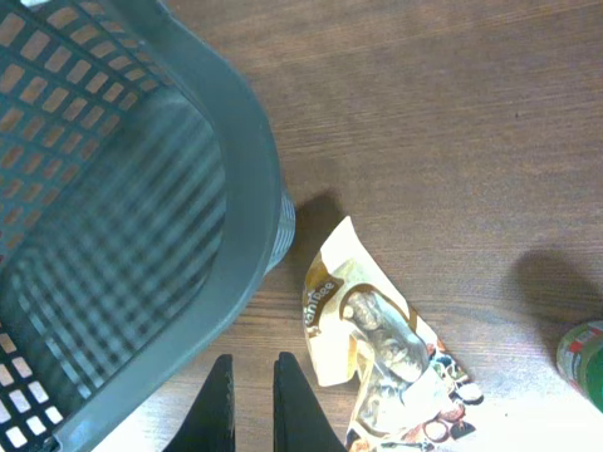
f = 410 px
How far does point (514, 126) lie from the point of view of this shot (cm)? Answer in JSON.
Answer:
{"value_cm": 38.8}
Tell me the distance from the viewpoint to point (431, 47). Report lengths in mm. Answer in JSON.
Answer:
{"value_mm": 405}
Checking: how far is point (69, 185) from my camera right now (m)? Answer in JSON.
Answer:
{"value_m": 0.448}
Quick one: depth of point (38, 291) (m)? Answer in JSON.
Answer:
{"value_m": 0.462}
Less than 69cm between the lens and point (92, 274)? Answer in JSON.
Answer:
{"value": true}
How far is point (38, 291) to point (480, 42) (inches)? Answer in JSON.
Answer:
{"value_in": 21.6}
